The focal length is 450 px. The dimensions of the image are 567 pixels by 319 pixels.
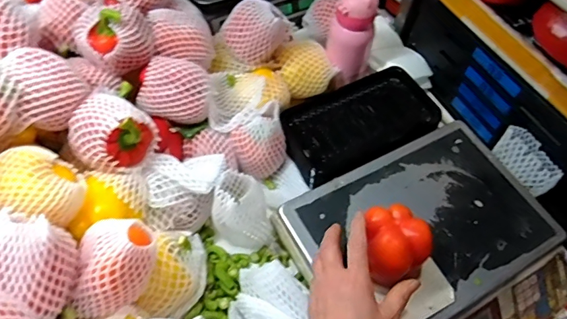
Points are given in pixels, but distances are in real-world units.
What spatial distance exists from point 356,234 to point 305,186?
8.36 inches

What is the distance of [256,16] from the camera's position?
713 millimetres

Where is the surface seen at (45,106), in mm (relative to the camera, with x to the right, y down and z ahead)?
(-282, -62, 546)

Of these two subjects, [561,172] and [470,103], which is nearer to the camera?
[561,172]

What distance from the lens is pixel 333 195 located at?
0.614m

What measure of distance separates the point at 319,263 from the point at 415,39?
52.3 centimetres

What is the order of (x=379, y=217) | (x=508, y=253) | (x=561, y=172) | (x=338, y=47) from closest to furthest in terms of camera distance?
(x=379, y=217)
(x=508, y=253)
(x=561, y=172)
(x=338, y=47)

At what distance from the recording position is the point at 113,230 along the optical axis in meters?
0.491

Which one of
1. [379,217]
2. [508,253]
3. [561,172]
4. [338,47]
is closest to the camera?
[379,217]

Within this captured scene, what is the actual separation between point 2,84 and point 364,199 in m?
0.453

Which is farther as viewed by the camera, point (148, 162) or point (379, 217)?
point (148, 162)

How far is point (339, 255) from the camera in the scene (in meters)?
0.482

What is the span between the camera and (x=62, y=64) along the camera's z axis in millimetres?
561

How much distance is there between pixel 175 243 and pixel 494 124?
1.773 ft

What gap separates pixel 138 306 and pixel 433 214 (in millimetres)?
399

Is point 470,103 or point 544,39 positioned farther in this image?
point 470,103

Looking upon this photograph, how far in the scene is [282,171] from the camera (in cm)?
71.9

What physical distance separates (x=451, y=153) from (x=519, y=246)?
0.520ft

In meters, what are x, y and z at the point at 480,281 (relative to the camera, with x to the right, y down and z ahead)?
(0.248, 0.153, 0.561)

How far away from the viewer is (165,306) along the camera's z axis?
57.1 centimetres

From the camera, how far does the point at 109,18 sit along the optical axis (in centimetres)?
60.3

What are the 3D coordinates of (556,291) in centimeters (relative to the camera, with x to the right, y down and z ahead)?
(38.5, 18.6, 62.4)

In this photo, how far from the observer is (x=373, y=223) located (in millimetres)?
518
